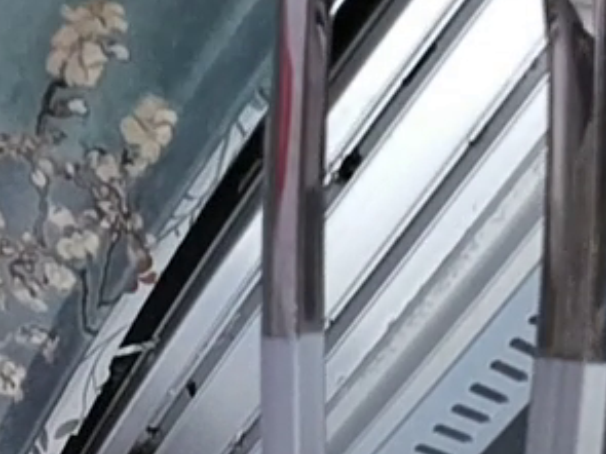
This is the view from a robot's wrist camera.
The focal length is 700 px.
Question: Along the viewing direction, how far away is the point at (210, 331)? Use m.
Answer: 0.225 m

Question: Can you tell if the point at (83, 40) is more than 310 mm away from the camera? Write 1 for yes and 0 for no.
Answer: 0

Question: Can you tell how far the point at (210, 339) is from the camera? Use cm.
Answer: 22.6 cm

